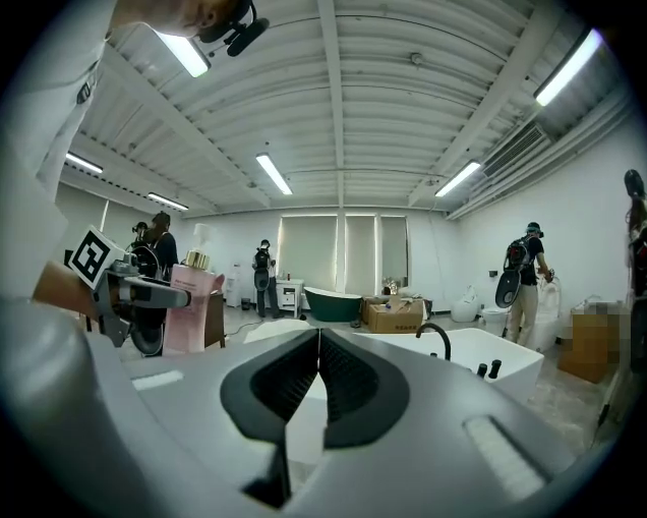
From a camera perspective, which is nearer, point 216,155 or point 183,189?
point 216,155

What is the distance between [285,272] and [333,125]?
3.205 metres

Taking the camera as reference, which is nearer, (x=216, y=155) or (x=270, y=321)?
(x=216, y=155)

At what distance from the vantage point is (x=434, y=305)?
316.0cm

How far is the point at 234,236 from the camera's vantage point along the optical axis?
3.933 m

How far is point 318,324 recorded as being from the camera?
2.804 metres

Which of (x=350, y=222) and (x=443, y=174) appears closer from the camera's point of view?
(x=443, y=174)

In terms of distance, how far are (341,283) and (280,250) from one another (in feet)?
5.721

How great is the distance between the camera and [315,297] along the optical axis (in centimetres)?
301.7

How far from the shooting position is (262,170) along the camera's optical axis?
236.9 centimetres

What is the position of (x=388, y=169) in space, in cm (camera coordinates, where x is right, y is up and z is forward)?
(111.3, 152.4, 228.6)

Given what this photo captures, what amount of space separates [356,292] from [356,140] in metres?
3.024

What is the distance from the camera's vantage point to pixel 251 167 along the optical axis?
7.408 feet

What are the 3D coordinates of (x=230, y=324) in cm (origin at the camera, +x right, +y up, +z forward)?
(-162.3, -115.6, 233.7)

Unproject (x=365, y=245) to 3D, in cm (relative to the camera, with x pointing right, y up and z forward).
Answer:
(101.8, 31.7, 361.8)

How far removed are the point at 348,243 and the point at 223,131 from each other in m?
3.226

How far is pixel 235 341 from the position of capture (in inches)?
69.49

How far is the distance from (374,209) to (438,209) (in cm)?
161.4

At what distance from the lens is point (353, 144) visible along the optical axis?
5.908 ft

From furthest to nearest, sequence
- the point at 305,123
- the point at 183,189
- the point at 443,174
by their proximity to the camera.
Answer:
1. the point at 183,189
2. the point at 443,174
3. the point at 305,123

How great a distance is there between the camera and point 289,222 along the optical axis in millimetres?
3894

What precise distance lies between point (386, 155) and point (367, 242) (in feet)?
6.669

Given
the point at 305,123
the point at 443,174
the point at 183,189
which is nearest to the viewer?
the point at 305,123
